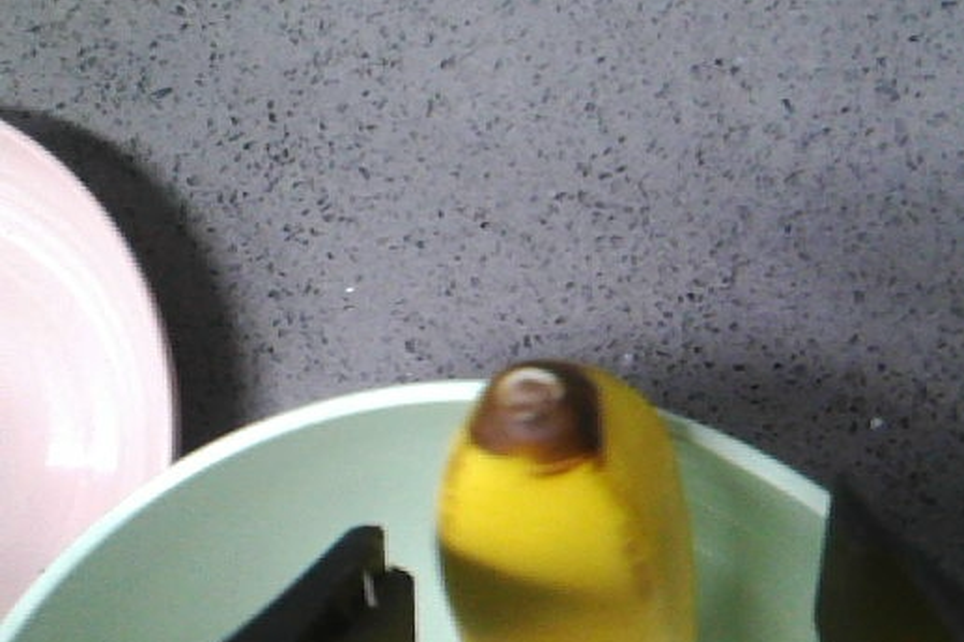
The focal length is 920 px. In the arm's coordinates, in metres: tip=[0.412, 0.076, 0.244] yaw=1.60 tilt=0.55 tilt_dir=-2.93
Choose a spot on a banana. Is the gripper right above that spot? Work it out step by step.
Banana: pixel (563, 519)
Spot straight below the gripper: (623, 580)
Gap right in the picture: about -0.007 m
Gap up in the picture: about 0.009 m
Picture right, in the arm's axes = (cos(yaw), sin(yaw)) = (cos(1.60), sin(1.60)) = (-0.029, 1.000)
Picture up, in the arm's axes = (-sin(yaw), cos(yaw)) = (-1.000, -0.029)
Move = gap right * picture right + gap up * picture up = -0.007 * (-0.029, 1.000) + 0.009 * (-1.000, -0.029) = (-0.009, -0.007) m
Goal = tip + move = (0.412, 0.076) + (-0.009, -0.007) = (0.403, 0.069) m
Distance to move = sqrt((-0.009)^2 + (-0.007)^2) = 0.011 m
Lined up (within 0.02 m)? 0.011 < 0.02, so yes
